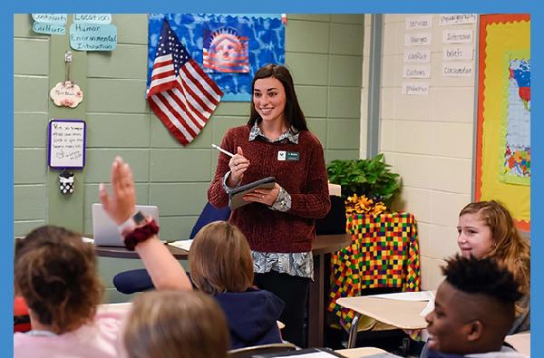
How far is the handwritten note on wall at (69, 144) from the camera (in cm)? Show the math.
Edge pixels: (67, 119), (67, 169)
Actual span ~ 30.1 cm
Span in pixels = 169 - 119 = 50 px
Focal length ~ 860 px
Depth = focal length * actual span / span in pixels = 860 * 30.1 / 50 = 517.7 cm
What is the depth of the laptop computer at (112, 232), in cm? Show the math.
Edge pixels: (92, 220), (158, 223)
Actual span ~ 34.2 cm
Span in pixels = sqrt((158 - 92)**2 + (223 - 220)**2) = 66 px
Depth = focal length * actual span / span in pixels = 860 * 34.2 / 66 = 445.6 cm
